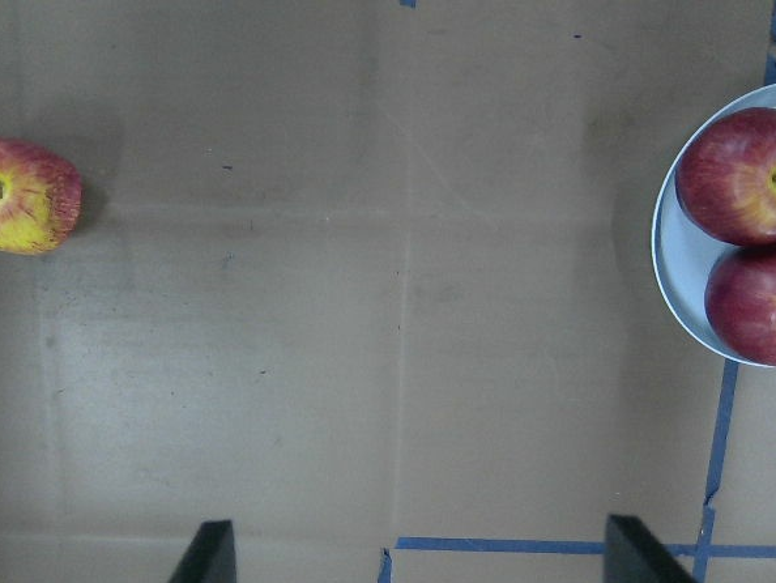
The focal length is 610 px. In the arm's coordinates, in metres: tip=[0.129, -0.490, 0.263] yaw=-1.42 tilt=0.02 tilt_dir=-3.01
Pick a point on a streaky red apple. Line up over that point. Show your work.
Streaky red apple: pixel (732, 169)
Spot straight below the gripper: (391, 352)
Offset right in the image ≈ 0.185 m
Offset up in the image ≈ 0.111 m
Image right, in the arm's axes = (cos(yaw), sin(yaw)) = (cos(-1.42), sin(-1.42)) = (0.150, -0.989)
Image up, in the arm's axes = (-sin(yaw), cos(yaw)) = (0.989, 0.150)
Move = offset right × image right + offset up × image up = 0.185 × (0.150, -0.989) + 0.111 × (0.989, 0.150) = (0.138, -0.166) m
New position = tip + move = (0.129, -0.490) + (0.138, -0.166) = (0.267, -0.656) m
Distance to move = √(0.138² + (-0.166)²) = 0.216 m
Lined up before the move (within 0.02 m)? 0.216 ≥ 0.02, so no
